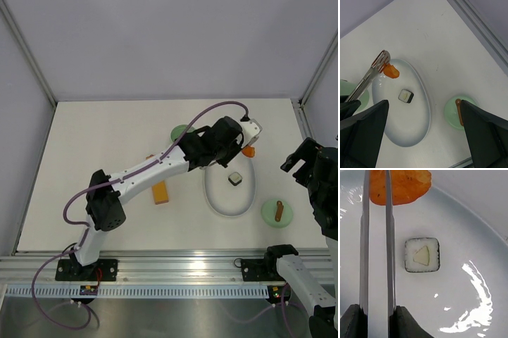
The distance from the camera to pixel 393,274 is 337 millimeters.
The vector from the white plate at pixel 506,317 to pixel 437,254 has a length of 110 millimeters.
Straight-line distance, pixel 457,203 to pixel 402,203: 119 millimeters.
